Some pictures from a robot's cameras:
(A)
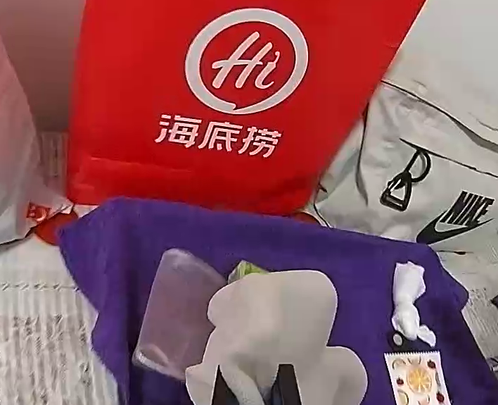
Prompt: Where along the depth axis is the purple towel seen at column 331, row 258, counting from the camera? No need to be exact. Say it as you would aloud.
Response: Sixteen inches

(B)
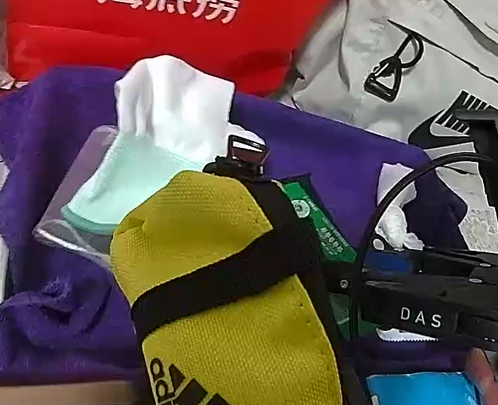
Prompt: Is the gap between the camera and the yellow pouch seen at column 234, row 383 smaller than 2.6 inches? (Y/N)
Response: N

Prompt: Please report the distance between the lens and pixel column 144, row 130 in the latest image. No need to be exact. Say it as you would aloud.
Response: Eight inches

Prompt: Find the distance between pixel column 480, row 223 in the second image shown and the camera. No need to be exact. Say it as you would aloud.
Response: Seventeen inches

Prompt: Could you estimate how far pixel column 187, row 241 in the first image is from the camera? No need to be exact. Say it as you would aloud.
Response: Thirteen inches

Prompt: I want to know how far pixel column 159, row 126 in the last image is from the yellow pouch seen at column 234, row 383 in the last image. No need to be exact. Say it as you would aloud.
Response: Six inches

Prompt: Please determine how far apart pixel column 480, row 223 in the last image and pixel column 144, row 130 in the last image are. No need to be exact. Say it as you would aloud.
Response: Fifteen inches

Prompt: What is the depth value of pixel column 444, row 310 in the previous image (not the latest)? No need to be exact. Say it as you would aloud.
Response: Sixteen inches

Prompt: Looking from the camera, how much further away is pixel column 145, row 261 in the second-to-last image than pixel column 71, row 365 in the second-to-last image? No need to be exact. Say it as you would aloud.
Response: Two inches

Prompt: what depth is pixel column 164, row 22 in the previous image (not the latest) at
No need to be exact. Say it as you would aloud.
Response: Ten inches

